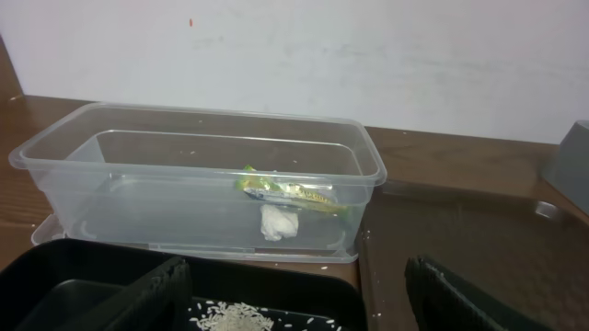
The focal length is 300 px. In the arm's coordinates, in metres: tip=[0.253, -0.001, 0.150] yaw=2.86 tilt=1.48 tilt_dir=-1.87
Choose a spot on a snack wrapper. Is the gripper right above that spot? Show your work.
Snack wrapper: at (294, 192)
Spot straight below the gripper: below the image
Offset right in the image ≈ 0.009 m
Offset up in the image ≈ 0.150 m
Image right, in the arm's axes = (cos(yaw), sin(yaw)) = (cos(2.86), sin(2.86)) = (-0.961, 0.278)
Image up, in the arm's axes = (-sin(yaw), cos(yaw)) = (-0.278, -0.961)
Move = offset right · image right + offset up · image up = 0.009 · (-0.961, 0.278) + 0.150 · (-0.278, -0.961) = (-0.050, -0.142) m
New position = tip + move = (0.253, -0.001) + (-0.050, -0.142) = (0.203, -0.143) m
Distance to move = √((-0.050)² + (-0.142)²) = 0.151 m
Lined up (within 0.02 m)? 0.151 ≥ 0.02, so no
